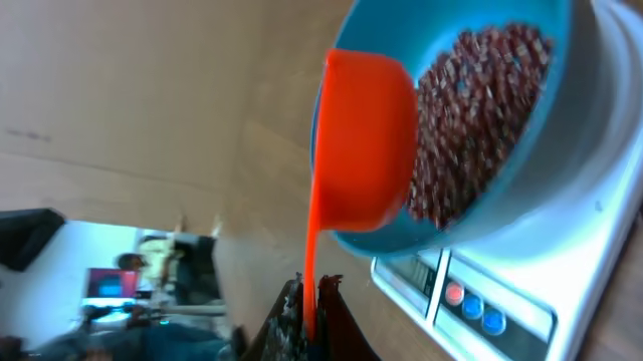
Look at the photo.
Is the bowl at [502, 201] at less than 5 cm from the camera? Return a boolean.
false
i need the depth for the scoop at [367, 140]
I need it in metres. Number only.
0.090
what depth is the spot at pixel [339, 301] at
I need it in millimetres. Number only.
77
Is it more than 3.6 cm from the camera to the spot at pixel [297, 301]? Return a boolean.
true
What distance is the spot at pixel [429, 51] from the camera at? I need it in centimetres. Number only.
22.0
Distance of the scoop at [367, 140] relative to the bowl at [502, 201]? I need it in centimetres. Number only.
5.6
